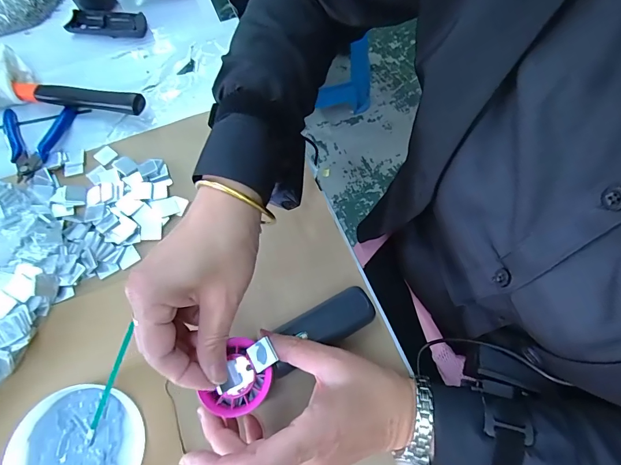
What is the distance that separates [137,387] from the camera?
32.6 cm

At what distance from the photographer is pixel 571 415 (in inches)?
10.38

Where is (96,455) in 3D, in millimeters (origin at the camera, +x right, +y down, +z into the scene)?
(-174, 182, 302)

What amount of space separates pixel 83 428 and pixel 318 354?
0.211 meters

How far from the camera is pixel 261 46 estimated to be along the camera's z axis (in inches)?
10.65

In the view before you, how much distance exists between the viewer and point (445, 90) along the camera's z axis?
0.223 meters

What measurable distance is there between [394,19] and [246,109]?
14.4cm

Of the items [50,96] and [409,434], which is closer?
[409,434]

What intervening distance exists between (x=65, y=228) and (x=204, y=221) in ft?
0.794

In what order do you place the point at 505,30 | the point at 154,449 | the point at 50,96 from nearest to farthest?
1. the point at 505,30
2. the point at 154,449
3. the point at 50,96

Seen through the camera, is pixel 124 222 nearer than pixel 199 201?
No

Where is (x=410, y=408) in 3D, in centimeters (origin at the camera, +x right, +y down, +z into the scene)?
(7.4, 13.0, 26.5)

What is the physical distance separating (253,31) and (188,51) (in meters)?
0.269

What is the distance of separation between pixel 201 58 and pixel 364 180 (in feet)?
2.734

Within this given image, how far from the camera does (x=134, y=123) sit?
44.6 cm

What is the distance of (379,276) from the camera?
479 millimetres

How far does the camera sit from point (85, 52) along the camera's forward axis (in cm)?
49.6

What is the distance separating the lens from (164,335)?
0.769ft

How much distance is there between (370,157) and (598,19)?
3.828 ft

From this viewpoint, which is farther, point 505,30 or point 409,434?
point 409,434

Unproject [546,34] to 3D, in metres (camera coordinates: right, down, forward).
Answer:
(0.106, -0.089, 0.158)

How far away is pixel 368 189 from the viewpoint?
4.071ft

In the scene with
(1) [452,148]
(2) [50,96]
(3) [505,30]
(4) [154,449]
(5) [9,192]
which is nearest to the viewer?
(3) [505,30]
